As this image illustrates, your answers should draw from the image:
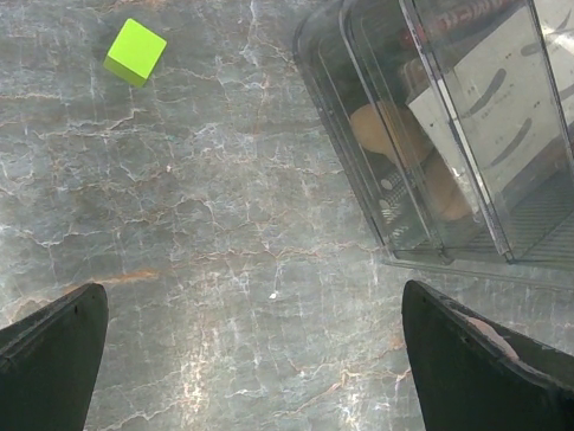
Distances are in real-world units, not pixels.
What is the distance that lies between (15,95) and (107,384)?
17.0 cm

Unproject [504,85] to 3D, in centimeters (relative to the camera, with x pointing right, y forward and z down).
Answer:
(9.4, 22.9, -5.6)

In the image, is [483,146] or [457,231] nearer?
[483,146]

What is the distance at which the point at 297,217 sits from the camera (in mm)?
346

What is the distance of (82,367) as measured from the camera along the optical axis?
4.86 inches

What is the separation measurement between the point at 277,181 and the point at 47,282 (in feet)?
0.503

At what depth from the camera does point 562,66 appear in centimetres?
33.6

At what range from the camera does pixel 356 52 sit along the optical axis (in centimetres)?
29.7

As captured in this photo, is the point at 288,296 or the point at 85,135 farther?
the point at 288,296

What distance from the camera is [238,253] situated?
32.6cm

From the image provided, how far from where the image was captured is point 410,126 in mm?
292

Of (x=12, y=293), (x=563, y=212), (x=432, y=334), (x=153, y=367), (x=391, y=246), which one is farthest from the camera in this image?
(x=391, y=246)

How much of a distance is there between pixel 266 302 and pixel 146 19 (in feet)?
0.625

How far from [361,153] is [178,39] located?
13.8 centimetres

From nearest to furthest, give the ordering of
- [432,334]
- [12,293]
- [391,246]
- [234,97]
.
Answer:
[432,334] < [12,293] < [234,97] < [391,246]

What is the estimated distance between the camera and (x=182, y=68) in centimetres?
31.2

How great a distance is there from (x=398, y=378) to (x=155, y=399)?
0.181 meters

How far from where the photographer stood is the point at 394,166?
0.322 metres

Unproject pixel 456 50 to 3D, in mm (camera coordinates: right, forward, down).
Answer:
(77, 240, -75)

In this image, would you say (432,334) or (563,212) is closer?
(432,334)

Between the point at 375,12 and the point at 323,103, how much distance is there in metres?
0.087

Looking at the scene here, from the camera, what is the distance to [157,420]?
0.302 meters

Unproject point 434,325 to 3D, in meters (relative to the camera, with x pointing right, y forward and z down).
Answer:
(0.035, 0.121, 0.026)
